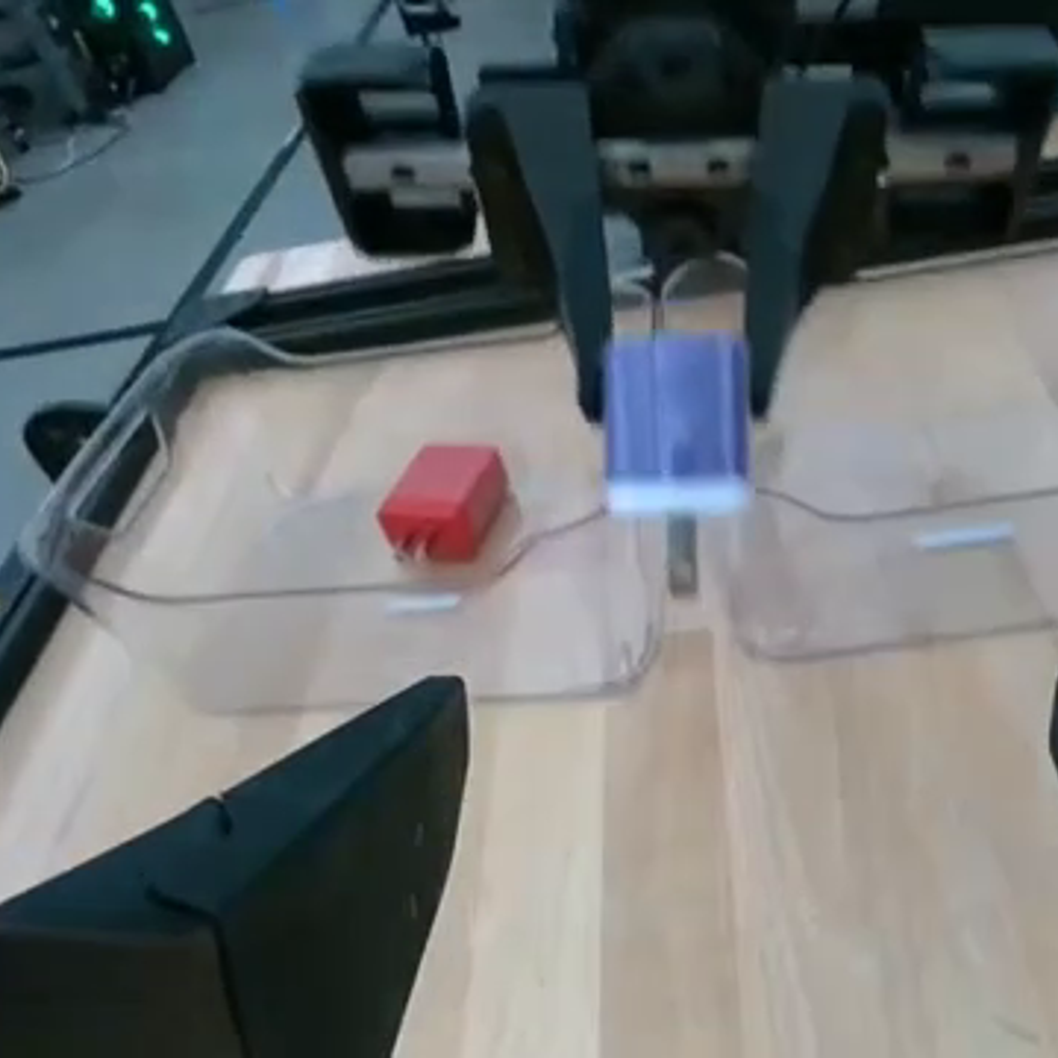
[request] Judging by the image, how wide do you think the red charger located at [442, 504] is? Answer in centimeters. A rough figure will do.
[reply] 5 cm
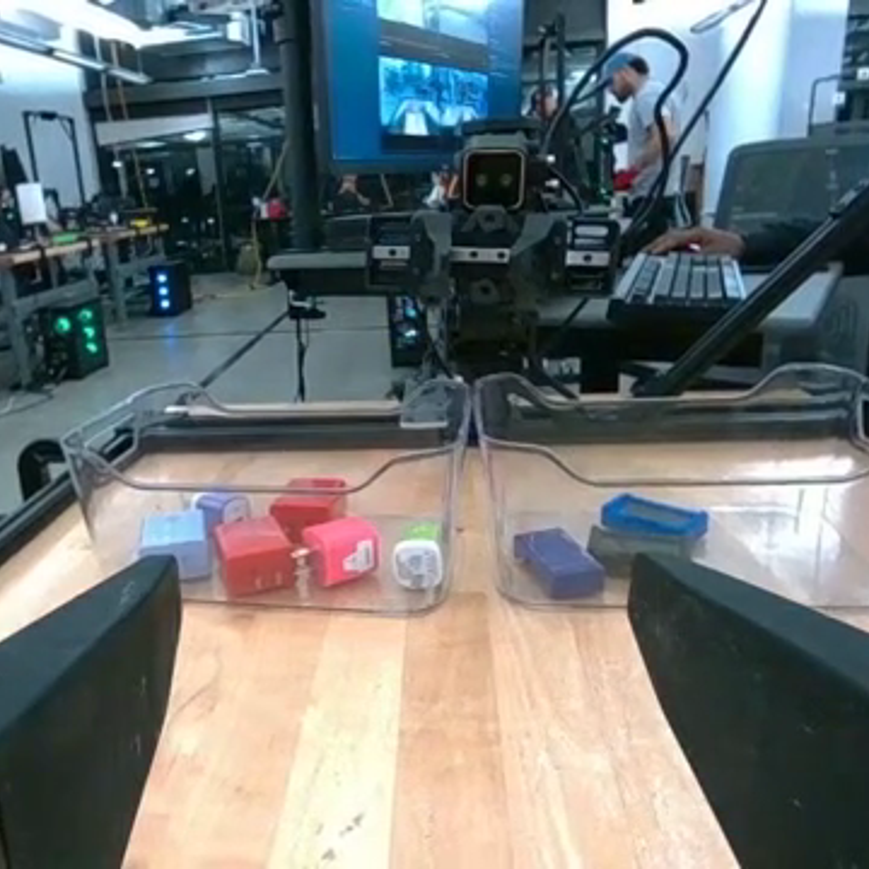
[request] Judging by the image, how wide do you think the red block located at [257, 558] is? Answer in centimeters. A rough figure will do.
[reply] 5 cm
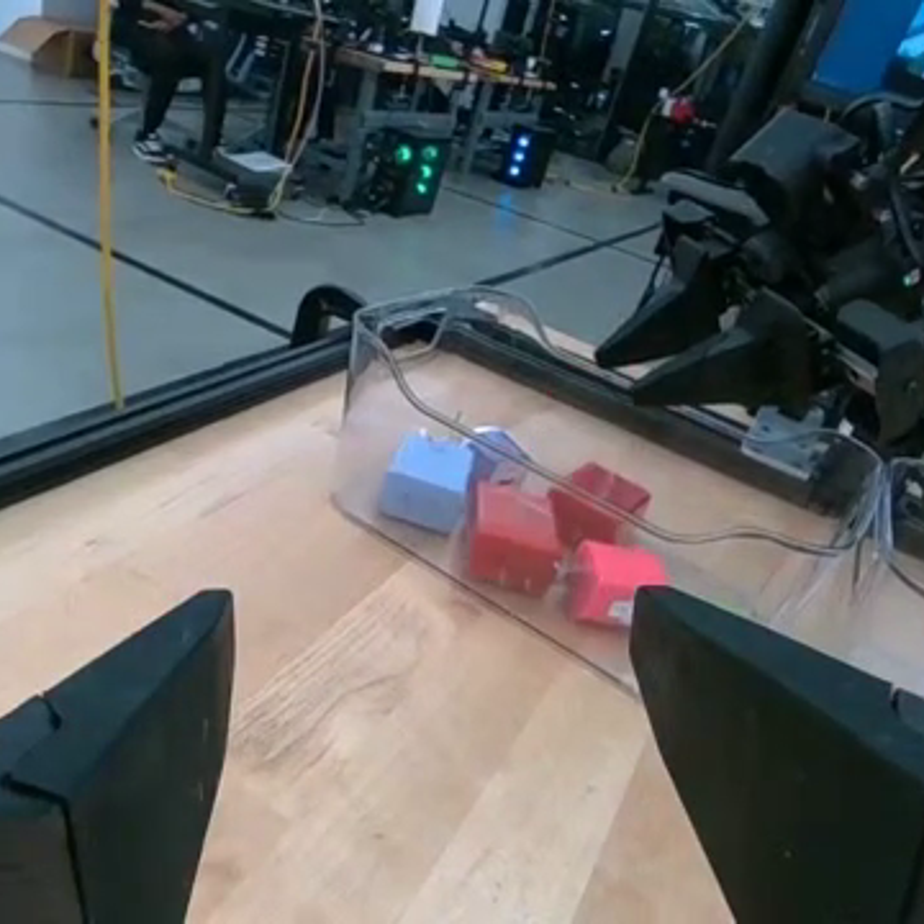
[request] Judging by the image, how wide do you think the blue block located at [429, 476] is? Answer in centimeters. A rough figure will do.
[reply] 4 cm
